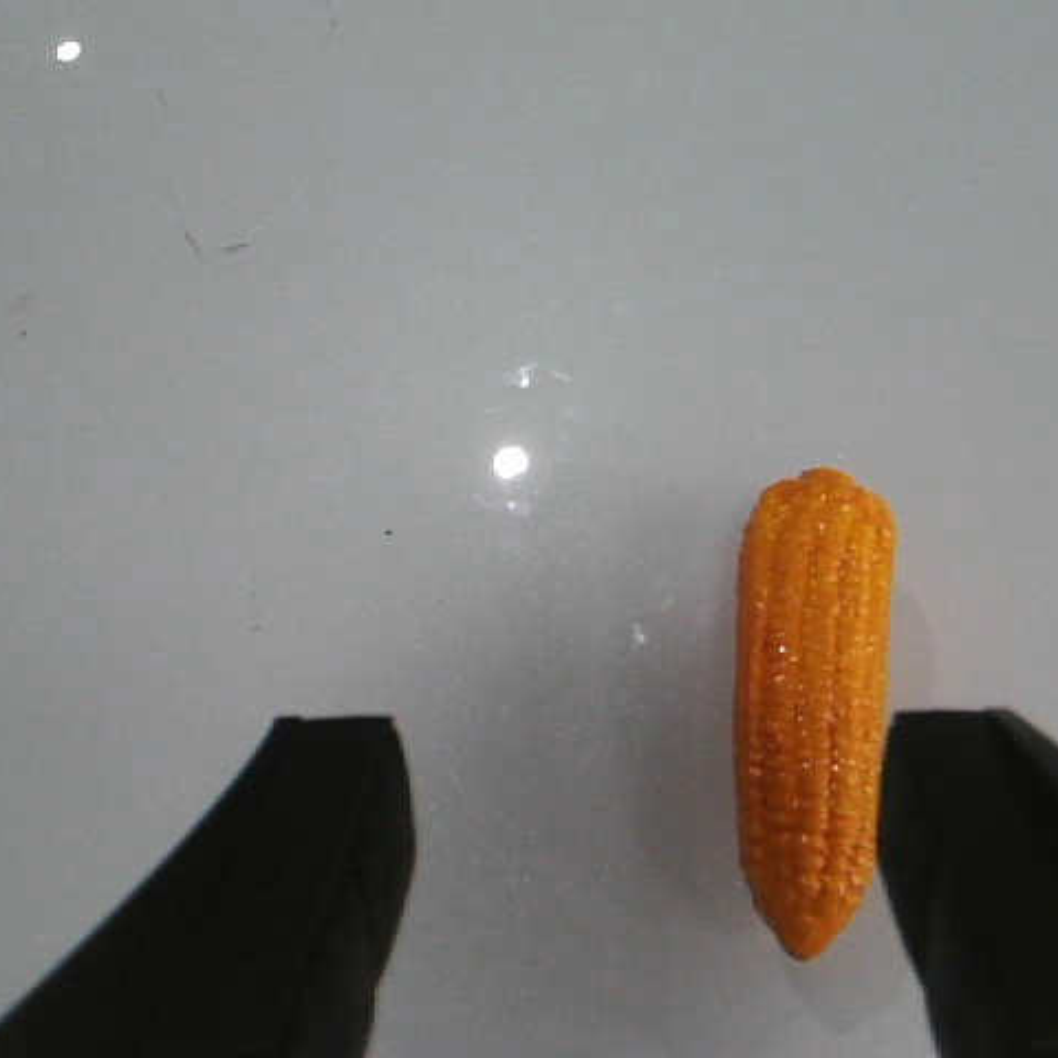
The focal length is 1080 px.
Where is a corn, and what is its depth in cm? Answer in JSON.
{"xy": [818, 538], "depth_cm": 31.4}
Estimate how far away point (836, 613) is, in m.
0.305
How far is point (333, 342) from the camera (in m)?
0.428
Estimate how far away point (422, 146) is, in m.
0.472
